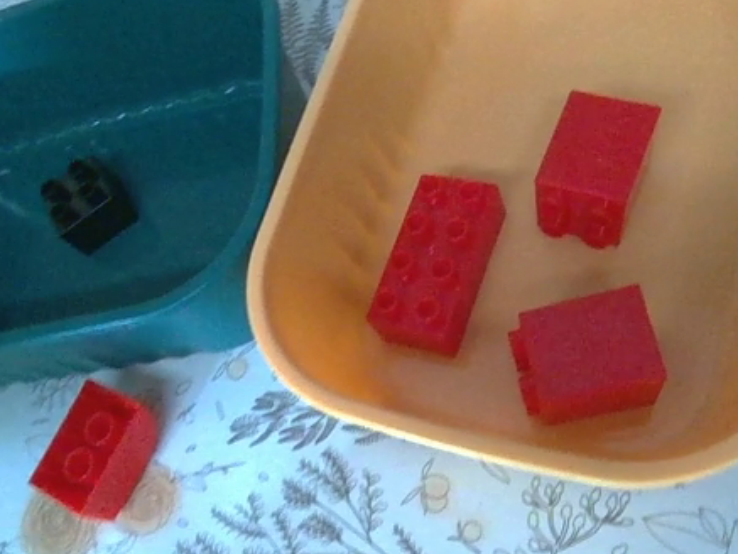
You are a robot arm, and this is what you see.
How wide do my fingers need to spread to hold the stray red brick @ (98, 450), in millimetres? roughly 37 millimetres
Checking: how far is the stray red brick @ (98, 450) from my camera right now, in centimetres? roughly 25.8 centimetres
